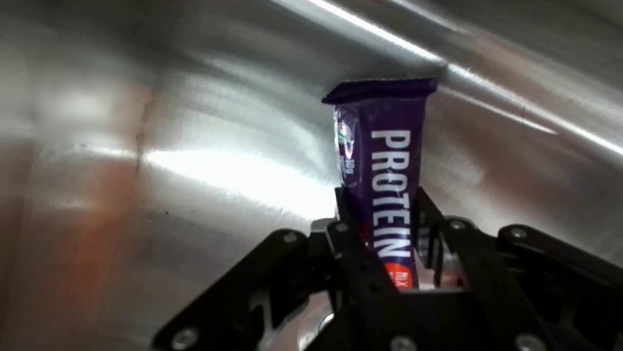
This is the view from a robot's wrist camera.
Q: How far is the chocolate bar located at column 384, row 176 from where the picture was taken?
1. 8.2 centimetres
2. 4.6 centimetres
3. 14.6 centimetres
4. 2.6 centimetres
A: 3
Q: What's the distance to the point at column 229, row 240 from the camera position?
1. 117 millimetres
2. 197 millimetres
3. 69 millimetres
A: 2
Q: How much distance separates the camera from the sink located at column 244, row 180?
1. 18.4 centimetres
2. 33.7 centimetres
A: 1
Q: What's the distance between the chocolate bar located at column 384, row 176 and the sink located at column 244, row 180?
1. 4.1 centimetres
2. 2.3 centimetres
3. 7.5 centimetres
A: 3
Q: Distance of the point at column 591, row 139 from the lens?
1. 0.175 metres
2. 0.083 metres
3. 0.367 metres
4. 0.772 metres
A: 1
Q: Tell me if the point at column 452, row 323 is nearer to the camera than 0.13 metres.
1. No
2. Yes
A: 2
